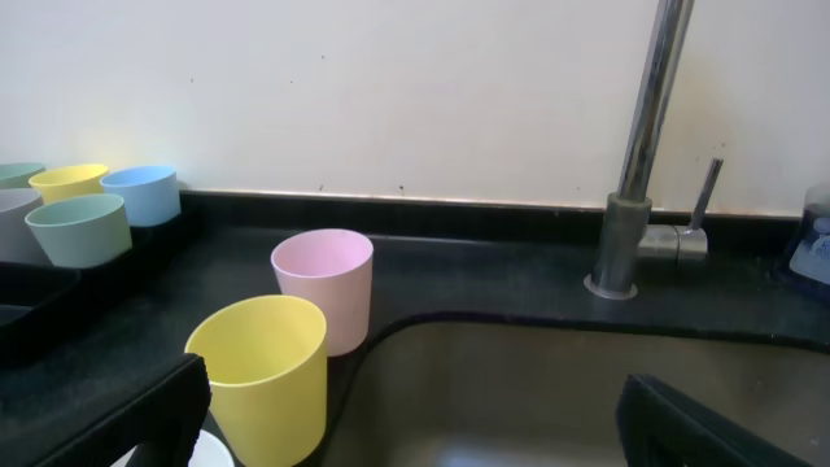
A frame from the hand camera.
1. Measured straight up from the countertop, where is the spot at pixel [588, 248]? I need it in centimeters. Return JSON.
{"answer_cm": 0.0}
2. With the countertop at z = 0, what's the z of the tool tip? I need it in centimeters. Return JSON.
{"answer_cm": 17.0}
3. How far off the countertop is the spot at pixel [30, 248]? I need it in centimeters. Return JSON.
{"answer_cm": 4.5}
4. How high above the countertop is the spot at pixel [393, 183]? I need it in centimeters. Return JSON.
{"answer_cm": 6.4}
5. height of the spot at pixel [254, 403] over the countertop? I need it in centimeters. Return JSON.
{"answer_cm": 7.1}
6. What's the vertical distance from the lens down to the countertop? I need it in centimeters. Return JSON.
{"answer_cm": 24.4}
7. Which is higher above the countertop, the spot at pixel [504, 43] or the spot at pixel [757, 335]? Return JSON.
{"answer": "spot at pixel [504, 43]"}
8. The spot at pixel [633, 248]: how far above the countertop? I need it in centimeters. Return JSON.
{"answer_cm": 5.3}
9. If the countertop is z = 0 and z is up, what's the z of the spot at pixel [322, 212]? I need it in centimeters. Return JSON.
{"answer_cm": 2.9}
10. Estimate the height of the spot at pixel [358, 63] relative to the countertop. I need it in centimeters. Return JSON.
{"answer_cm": 19.6}
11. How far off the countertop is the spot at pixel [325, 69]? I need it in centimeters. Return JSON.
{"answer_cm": 19.0}
